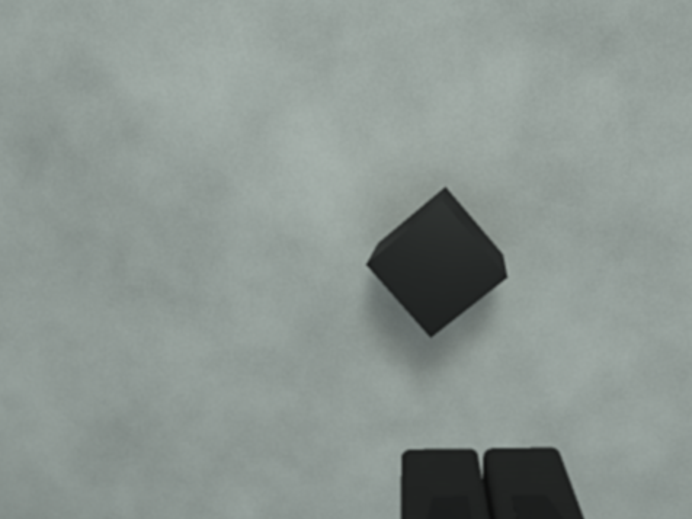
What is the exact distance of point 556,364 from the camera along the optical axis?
0.254 meters

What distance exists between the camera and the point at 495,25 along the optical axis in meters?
0.231

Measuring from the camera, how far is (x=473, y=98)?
237 millimetres

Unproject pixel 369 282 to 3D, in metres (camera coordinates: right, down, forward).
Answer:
(0.009, 0.008, 0.258)

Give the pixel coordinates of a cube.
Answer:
(438, 262)

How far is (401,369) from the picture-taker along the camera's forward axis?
10.39 inches

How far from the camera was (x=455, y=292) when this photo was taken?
0.222 metres

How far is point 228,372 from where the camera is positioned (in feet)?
0.903

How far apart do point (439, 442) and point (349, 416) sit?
3.5cm

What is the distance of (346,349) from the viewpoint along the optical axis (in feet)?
0.871

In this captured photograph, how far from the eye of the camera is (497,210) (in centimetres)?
24.5

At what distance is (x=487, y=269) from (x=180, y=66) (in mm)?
124

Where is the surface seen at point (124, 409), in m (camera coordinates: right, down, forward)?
(-0.084, 0.057, 0.286)
